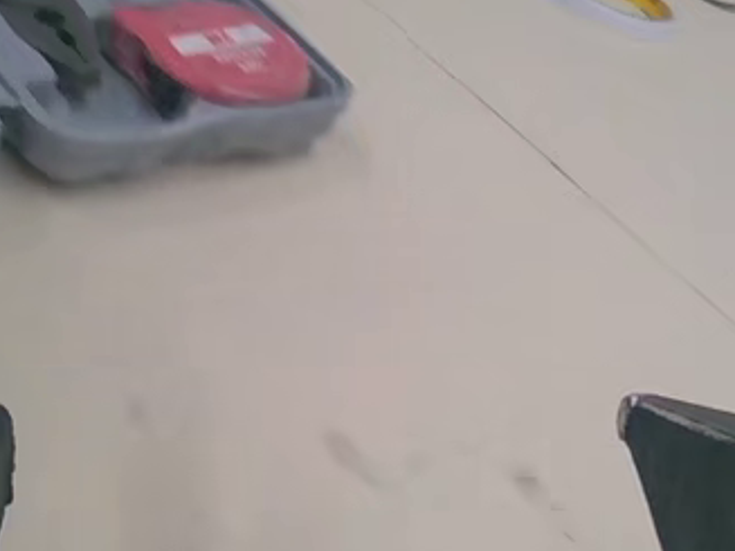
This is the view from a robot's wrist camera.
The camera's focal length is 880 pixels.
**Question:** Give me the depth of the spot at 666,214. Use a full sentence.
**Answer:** The estimated depth of the spot at 666,214 from the camera is 38.4 cm.

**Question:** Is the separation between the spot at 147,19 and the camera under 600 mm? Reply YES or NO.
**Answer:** YES

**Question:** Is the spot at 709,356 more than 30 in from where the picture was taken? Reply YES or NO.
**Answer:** NO

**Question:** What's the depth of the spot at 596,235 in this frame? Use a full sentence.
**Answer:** Measured from the camera, the spot at 596,235 is 34.7 cm away.

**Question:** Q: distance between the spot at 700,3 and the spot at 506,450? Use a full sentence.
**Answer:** The spot at 506,450 lies at a distance from the spot at 700,3 of about 52.1 cm.

